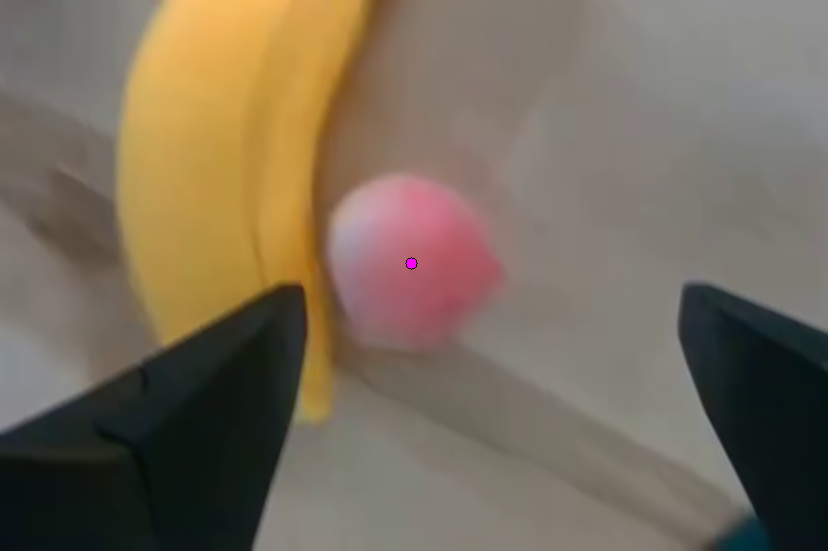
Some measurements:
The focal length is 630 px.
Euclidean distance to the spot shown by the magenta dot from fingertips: 0.8 in
